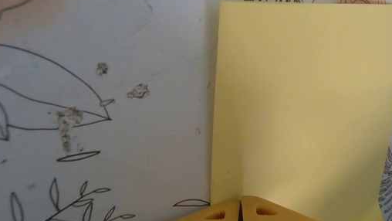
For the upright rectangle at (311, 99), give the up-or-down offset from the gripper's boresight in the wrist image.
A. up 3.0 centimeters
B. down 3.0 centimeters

A. up 3.0 centimeters

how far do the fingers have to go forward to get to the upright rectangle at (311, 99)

1.9 centimeters

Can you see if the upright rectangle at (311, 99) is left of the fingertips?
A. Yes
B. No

B. No

